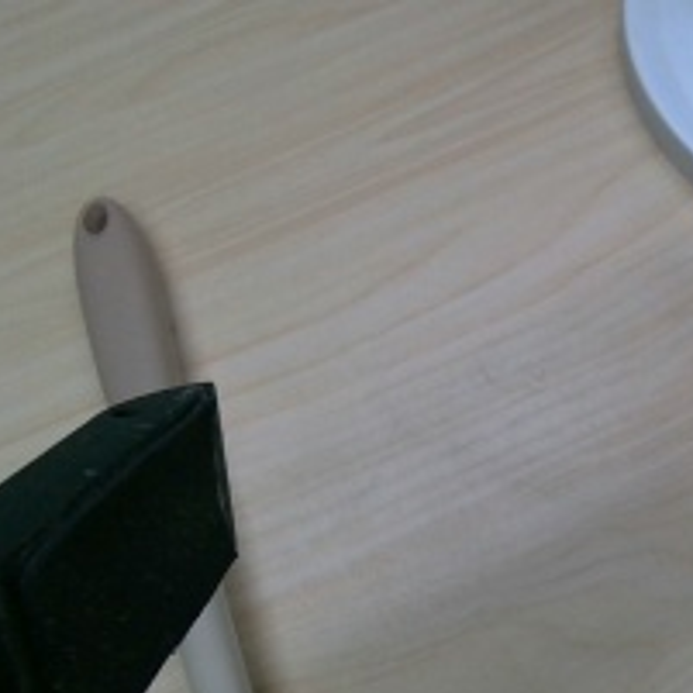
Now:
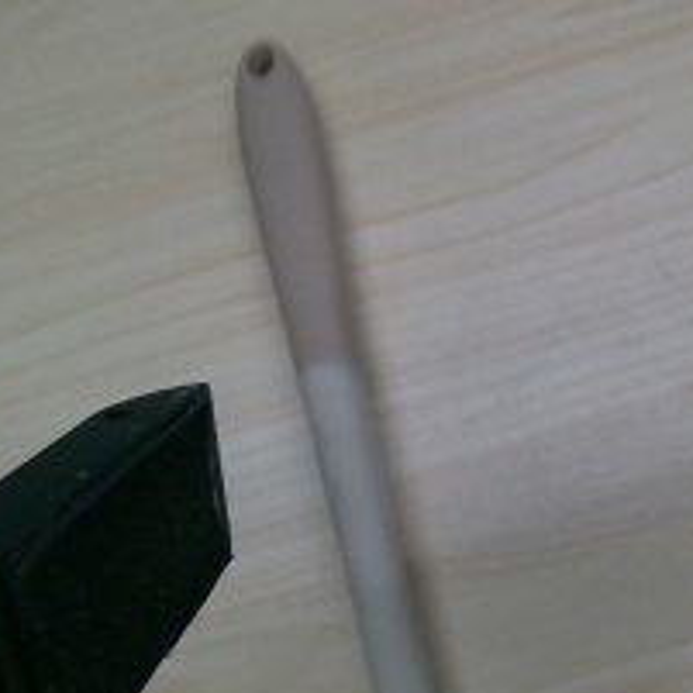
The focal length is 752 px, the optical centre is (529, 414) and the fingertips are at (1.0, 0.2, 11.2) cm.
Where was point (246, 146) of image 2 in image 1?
[85, 299]
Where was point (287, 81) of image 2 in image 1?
[123, 232]
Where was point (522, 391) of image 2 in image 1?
[362, 507]
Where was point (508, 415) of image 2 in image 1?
[350, 532]
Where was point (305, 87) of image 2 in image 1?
[141, 235]
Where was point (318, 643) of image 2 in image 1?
out of view
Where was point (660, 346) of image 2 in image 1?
[487, 449]
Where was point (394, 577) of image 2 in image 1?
out of view
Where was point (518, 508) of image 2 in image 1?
[365, 622]
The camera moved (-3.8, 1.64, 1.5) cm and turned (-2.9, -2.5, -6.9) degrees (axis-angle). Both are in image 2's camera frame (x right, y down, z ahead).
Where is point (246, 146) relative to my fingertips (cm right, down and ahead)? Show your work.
Same point in image 1: (85, 299)
Lens distortion: small
With the camera's turn undone = (85, 299) rotated by (2.9, 2.5, 6.9) degrees = (143, 213)
Disparity in x = 143 - 246 = -103 px
Pixels from centre = 143 - 529 = -386 px
Depth = (focal length * move right - pixels from centre * move ahead) / disparity = (752 * (-3.8) - (-386) * 1.5) / (-103) = (-2857.6 - (-579)) / (-103) = -2278.6 / (-103) = 22.1 cm
Right of the camera = (x - centre x) * depth / focal length = (246 - 529) * 22.1 / 752 = -8.3 cm
Down from the camera = (y - centre y) * depth / focal length = (146 - 414) * 22.1 / 752 = -7.9 cm
From the fingertips = (right, down, depth) - fingertips = (-8.3, -7.9, 22.1) - (1.0, 0.2, 11.2) = (-9.3, -8.1, 10.9) cm
Would closing now pinch that exact spot? no
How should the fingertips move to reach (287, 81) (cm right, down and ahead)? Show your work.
Same point in image 1: (123, 232)
Lens distortion: small
With the camera's turn undone = (123, 232) rotated by (2.9, 2.5, 6.9) degrees = (185, 150)
Disparity in x = 185 - 287 = -102 px
Pixels from centre = 185 - 529 = -344 px
Depth = (focal length * move right - pixels from centre * move ahead) / disparity = (752 * (-3.8) - (-344) * 1.5) / (-102) = (-2857.6 - (-516)) / (-102) = -2341.6 / (-102) = 23.0 cm
Right of the camera ≈ -7.4 cm
Down from the camera ≈ -10.3 cm
From the fingertips = (right, down, depth) - fingertips = (-7.4, -10.3, 23.0) - (1.0, 0.2, 11.2) = (-8.4, -10.5, 11.8) cm
Would closing now pinch that exact spot? no
